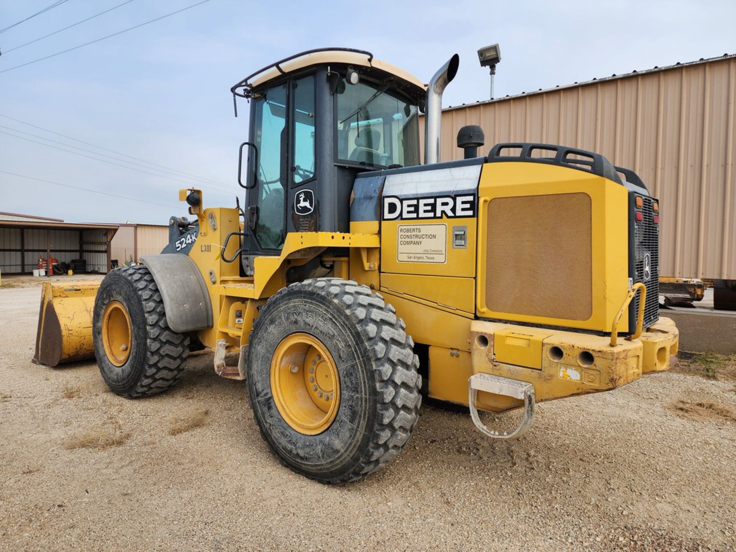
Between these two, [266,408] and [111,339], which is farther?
[111,339]

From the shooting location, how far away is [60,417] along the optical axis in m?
4.26

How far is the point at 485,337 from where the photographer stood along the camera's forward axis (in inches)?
114

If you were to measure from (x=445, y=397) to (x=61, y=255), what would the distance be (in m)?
33.9

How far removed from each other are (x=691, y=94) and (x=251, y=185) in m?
6.13

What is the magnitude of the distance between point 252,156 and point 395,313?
226cm

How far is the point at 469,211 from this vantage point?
3.13 m

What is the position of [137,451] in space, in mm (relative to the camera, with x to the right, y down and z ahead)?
(-1677, 1280, 3551)

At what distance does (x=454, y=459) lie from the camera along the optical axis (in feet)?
11.4

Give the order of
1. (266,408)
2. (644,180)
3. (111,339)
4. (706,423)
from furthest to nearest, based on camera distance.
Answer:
(644,180) → (111,339) → (706,423) → (266,408)

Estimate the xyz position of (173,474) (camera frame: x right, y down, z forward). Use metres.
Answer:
(-1.27, 1.30, 3.19)

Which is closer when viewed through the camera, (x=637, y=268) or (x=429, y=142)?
(x=637, y=268)

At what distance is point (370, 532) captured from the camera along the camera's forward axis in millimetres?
2572

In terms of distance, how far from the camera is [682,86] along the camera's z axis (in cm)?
670

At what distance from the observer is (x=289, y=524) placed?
2623mm

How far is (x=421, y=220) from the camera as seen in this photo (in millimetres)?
3389

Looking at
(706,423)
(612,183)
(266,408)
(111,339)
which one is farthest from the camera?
(111,339)

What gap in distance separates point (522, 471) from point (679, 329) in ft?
16.2

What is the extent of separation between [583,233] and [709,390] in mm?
3863

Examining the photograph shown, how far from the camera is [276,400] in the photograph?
3359mm

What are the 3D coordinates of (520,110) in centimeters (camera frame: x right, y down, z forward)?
(248, -268, 790)

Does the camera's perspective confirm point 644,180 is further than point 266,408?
Yes

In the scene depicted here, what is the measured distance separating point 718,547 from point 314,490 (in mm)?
2179
